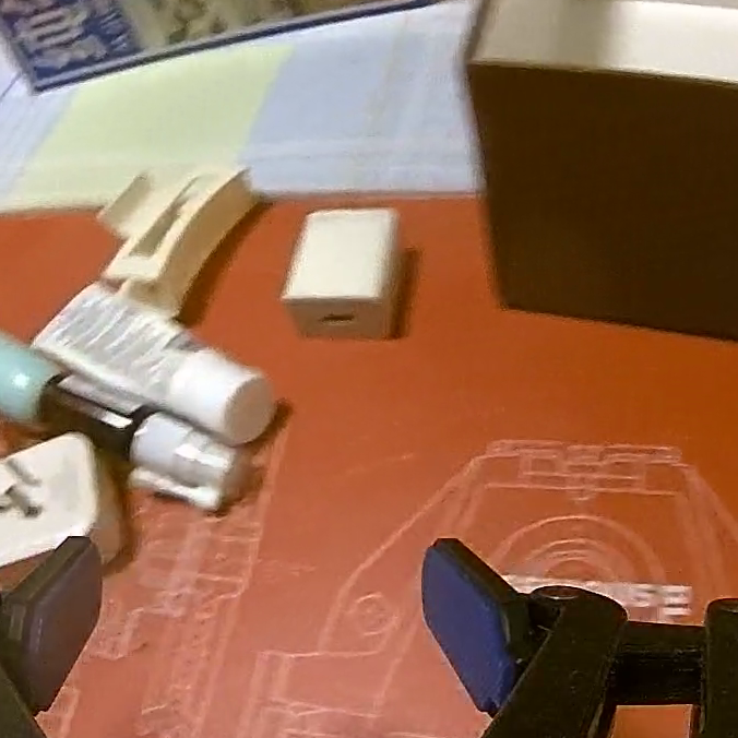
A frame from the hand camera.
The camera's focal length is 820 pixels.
- Teleop here, how wide is the white cap at x=218, y=394 so I can set the jaws?
A: 3 centimeters
B: 21 centimeters
C: 10 centimeters
D: 5 centimeters
- A
- Give me the longest visible dimension of the white cap at x=218, y=394.
A: 6 centimeters
B: 4 centimeters
C: 15 centimeters
D: 10 centimeters
- B
- From where the camera stands, is the white cap at x=218, y=394 or the small white bottle at x=103, y=335 closer?
A: the small white bottle
B: the white cap
- B
